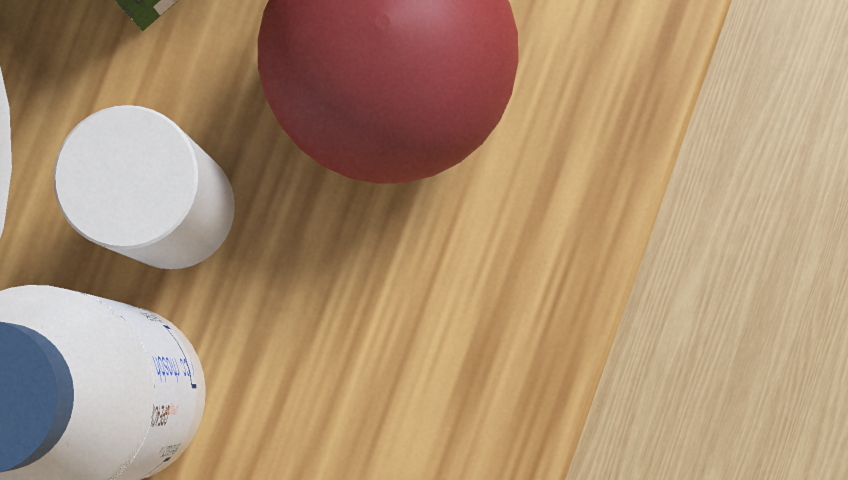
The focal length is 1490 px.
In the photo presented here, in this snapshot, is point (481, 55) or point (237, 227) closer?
point (481, 55)

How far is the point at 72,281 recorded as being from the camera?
41.2cm

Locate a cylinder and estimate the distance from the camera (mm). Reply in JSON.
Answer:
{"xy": [143, 188], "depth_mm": 352}

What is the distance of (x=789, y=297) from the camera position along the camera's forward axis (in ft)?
4.00

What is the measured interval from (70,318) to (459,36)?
0.11 meters

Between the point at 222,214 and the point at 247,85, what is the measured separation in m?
0.04

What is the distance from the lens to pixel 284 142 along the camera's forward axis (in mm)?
414

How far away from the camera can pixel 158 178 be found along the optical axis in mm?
352

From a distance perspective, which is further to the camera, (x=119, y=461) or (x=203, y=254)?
(x=203, y=254)

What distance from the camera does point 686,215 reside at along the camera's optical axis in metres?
1.23

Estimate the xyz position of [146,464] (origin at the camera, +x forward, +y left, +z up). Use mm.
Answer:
(361, 67, -54)

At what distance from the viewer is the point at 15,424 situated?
0.947ft

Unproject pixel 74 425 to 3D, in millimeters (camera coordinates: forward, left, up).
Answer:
(306, 72, -38)

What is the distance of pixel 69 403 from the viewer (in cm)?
29.9

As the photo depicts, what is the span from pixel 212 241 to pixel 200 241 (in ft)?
0.04

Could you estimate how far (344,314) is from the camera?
1.344ft

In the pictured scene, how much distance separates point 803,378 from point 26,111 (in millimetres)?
913

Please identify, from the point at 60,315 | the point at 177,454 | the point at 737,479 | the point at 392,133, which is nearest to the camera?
the point at 60,315
